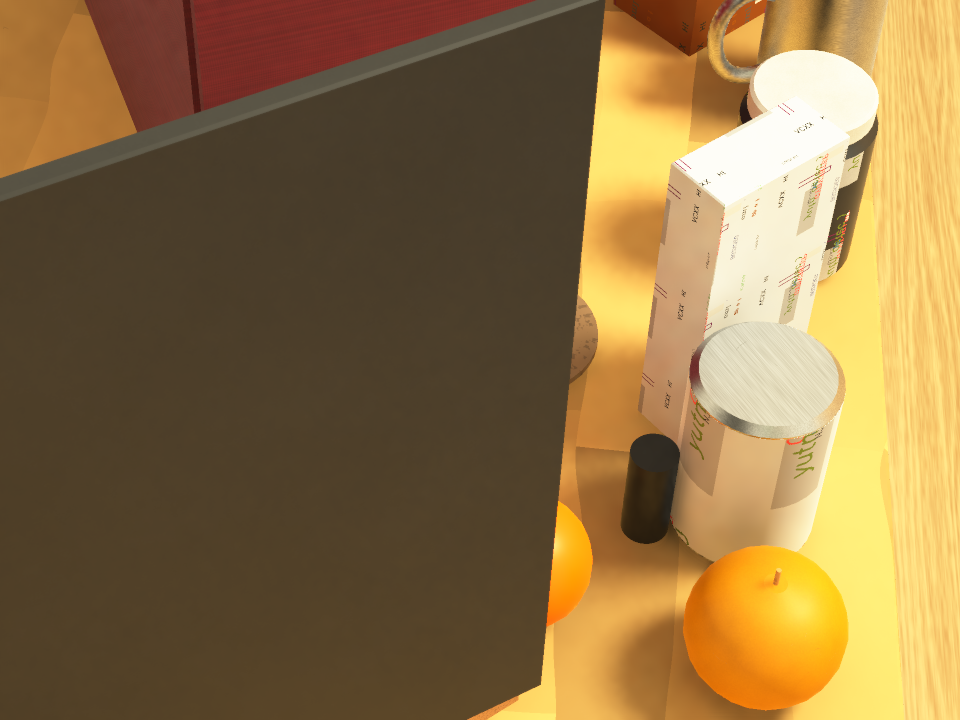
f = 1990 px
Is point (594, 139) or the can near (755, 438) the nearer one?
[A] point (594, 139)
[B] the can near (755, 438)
[B] the can near (755, 438)
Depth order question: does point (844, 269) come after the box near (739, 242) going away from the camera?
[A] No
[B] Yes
[B] Yes
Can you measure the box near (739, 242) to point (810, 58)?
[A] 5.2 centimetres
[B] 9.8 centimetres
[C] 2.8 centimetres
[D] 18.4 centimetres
[D] 18.4 centimetres
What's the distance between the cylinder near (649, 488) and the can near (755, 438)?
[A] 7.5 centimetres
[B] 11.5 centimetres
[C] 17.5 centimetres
[A] 7.5 centimetres
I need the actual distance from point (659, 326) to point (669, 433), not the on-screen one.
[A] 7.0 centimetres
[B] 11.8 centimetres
[A] 7.0 centimetres
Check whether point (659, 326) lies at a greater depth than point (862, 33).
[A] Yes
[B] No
[B] No
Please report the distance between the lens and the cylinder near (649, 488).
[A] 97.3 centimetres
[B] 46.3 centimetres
[A] 97.3 centimetres
